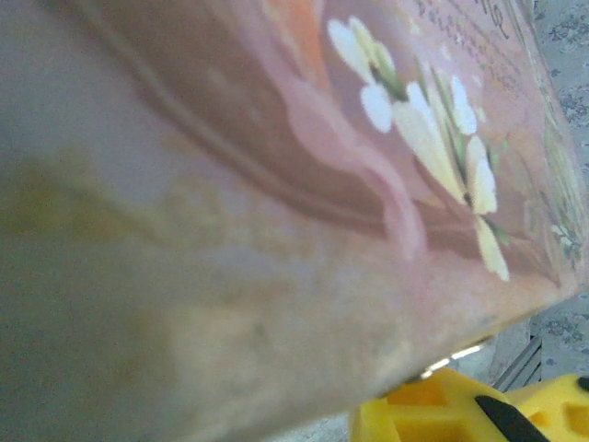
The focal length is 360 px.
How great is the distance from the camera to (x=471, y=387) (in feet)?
0.210

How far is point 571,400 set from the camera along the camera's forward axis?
12.2 centimetres

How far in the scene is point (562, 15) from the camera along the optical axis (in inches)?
21.23

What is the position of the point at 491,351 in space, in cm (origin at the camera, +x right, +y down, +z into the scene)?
(23.4, 15.7, 43.3)

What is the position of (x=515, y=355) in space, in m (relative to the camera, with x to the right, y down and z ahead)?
(0.308, 0.191, 0.507)

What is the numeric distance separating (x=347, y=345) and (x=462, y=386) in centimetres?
2.3

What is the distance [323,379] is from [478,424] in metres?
0.024

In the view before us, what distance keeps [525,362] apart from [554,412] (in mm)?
511

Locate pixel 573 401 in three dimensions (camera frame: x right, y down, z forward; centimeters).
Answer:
(9.4, 6.1, 12.2)

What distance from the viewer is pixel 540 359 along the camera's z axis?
59.9 centimetres

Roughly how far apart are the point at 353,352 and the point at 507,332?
1.669ft

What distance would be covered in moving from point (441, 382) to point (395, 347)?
0.033 ft

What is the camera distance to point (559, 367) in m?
0.583

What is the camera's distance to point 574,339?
1.852 feet

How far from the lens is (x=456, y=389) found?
0.209ft

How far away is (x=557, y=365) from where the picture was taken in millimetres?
584

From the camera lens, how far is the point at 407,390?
69 mm

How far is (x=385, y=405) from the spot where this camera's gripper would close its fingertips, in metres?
0.036

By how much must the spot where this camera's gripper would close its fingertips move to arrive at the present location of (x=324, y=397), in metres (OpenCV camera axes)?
(0.003, -0.007, -0.036)
